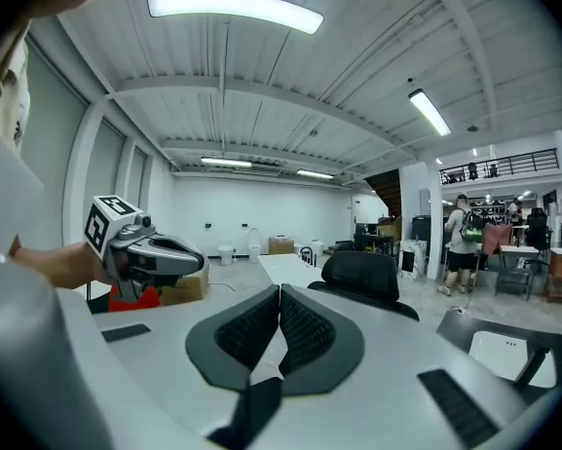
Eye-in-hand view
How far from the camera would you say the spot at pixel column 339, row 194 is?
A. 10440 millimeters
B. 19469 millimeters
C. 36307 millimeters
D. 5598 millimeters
D
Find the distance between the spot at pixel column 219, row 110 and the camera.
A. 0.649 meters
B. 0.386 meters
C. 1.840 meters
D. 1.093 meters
C
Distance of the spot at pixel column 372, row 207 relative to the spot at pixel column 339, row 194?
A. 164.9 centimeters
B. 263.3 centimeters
A
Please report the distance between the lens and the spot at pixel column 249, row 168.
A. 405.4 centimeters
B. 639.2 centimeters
A
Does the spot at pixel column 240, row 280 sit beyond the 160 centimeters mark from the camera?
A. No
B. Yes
B
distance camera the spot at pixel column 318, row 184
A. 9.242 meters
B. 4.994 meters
B
